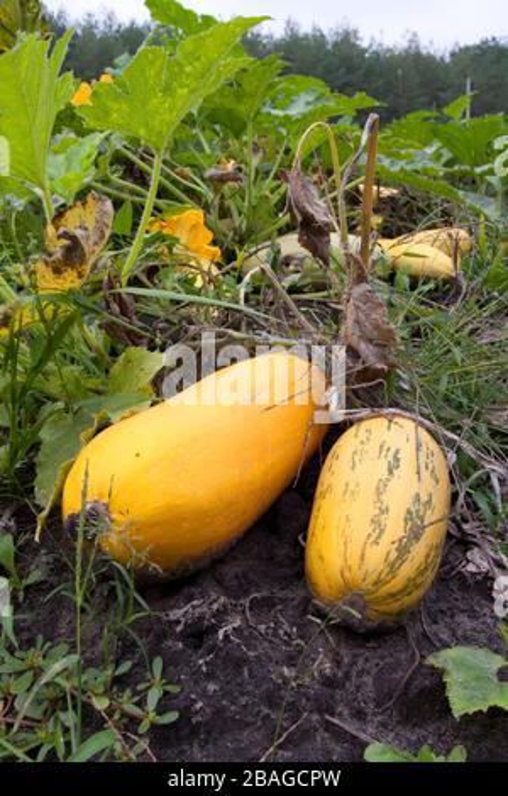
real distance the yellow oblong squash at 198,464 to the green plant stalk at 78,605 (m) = 0.21
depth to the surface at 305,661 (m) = 1.44
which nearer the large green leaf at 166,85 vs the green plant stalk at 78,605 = green plant stalk
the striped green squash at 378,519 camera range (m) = 1.48
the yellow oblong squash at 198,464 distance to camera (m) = 1.53
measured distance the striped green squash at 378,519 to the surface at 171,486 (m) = 0.22
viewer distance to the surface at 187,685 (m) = 1.42
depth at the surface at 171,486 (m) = 1.51
